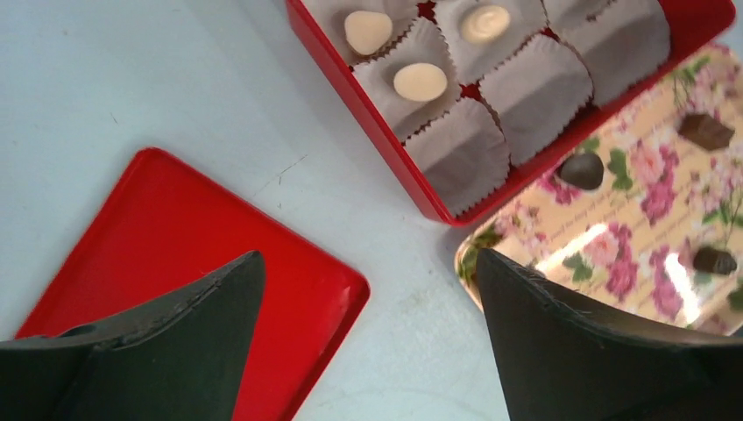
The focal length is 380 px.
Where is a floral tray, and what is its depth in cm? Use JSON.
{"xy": [620, 234], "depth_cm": 31.7}
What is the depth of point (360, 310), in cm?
29.2
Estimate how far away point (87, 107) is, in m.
0.271
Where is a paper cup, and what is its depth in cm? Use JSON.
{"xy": [537, 88], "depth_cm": 30.2}
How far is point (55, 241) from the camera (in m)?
0.273
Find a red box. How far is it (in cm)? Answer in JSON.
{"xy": [700, 19], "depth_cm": 27.4}
